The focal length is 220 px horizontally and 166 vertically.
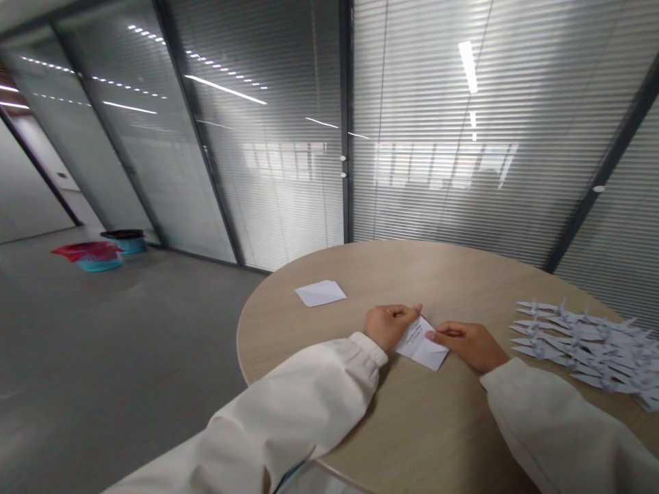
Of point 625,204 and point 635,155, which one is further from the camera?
point 625,204

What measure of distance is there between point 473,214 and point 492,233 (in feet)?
0.529

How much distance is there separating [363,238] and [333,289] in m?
0.872

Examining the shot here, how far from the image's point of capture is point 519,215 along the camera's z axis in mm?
883

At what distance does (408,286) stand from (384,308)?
0.825 ft

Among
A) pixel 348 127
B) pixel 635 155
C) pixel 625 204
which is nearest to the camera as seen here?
pixel 635 155

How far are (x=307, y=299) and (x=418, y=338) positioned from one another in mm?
268

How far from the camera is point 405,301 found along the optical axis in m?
0.475

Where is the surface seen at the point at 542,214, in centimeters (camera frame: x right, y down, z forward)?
(100.0, -20.8, 83.4)

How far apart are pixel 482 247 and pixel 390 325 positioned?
38.55 inches

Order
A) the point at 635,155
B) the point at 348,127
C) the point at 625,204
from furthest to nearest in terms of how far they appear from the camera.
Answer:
the point at 348,127 → the point at 625,204 → the point at 635,155

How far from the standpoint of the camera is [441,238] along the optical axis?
109.0 cm

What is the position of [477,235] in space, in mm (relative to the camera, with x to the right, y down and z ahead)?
(759, -79, 990)

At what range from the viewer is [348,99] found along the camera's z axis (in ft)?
3.457

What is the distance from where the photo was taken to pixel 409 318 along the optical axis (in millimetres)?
316

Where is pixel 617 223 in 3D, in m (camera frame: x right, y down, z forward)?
(1.155, -0.126, 0.639)

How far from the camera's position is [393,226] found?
1.226 m

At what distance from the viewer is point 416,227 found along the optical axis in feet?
3.781

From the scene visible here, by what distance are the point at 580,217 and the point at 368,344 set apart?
1.119 meters

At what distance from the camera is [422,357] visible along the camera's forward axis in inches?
12.11

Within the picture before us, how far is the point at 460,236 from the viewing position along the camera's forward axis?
1035mm
